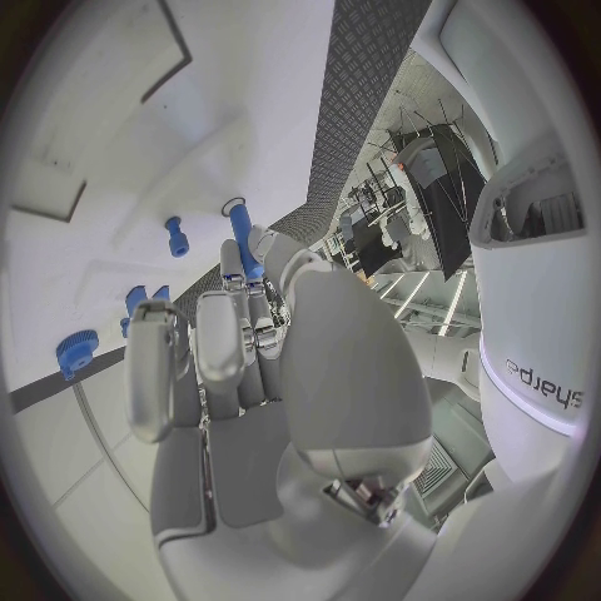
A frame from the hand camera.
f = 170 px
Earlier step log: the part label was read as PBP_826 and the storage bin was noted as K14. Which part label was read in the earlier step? The part label was read as PBP_826.
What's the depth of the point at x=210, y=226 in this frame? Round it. 13cm
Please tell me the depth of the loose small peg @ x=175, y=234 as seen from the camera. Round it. 9cm
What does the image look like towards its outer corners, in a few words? Dark, with a rounded fisheye vignette
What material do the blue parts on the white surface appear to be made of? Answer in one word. Plastic
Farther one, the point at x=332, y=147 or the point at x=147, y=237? the point at x=332, y=147
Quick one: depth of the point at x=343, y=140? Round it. 14cm
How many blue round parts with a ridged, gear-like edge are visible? There is one blue part with a ridged, gear-like edge.
